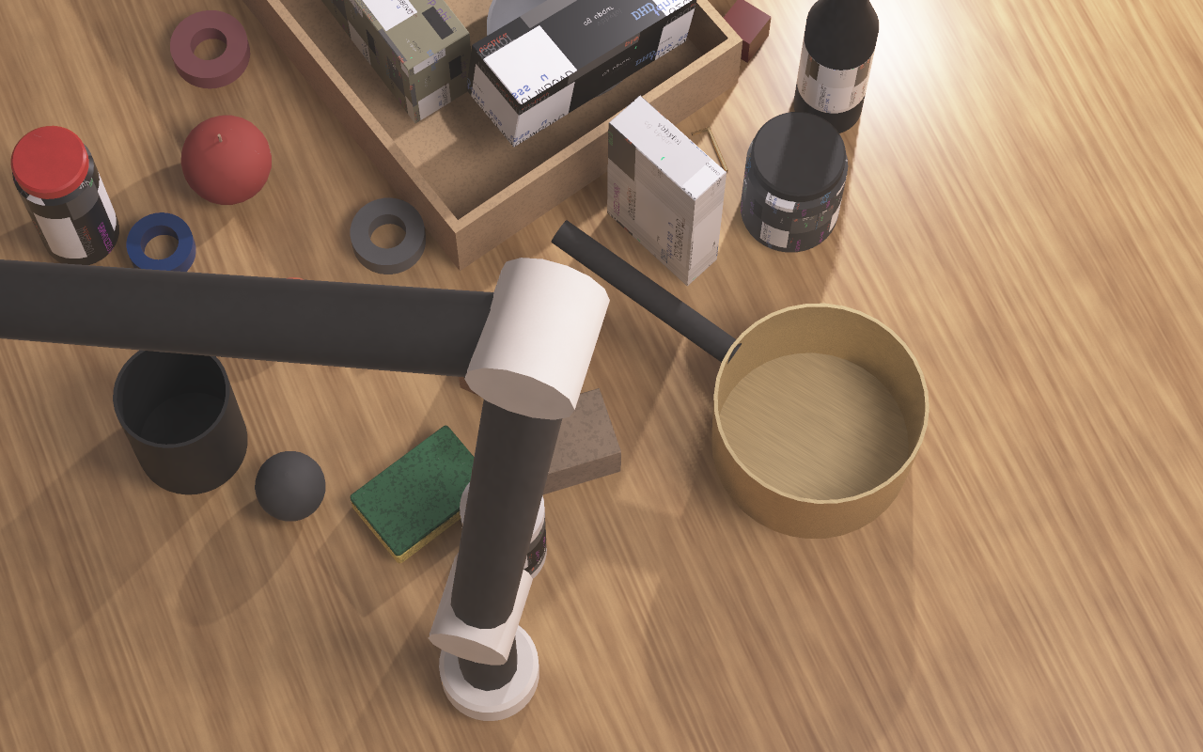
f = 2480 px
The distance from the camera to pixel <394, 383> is 2.06 m.
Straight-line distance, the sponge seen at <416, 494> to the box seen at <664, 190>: 0.32 m.
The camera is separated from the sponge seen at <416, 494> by 2.00 m.
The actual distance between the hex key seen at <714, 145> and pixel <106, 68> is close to 0.54 m.
